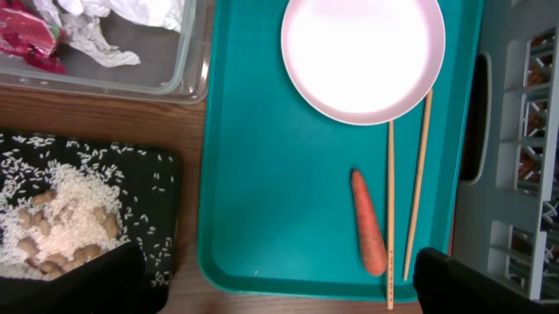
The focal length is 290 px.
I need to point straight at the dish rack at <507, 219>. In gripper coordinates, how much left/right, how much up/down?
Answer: right 23 cm, down 11 cm
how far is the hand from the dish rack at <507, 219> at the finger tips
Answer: 31 cm
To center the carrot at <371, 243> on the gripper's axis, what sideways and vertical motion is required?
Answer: right 11 cm, down 16 cm
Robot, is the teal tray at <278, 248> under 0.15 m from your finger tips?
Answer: no
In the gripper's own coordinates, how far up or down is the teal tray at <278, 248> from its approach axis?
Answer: down 18 cm
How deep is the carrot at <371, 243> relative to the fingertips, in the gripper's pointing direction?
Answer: 18 cm
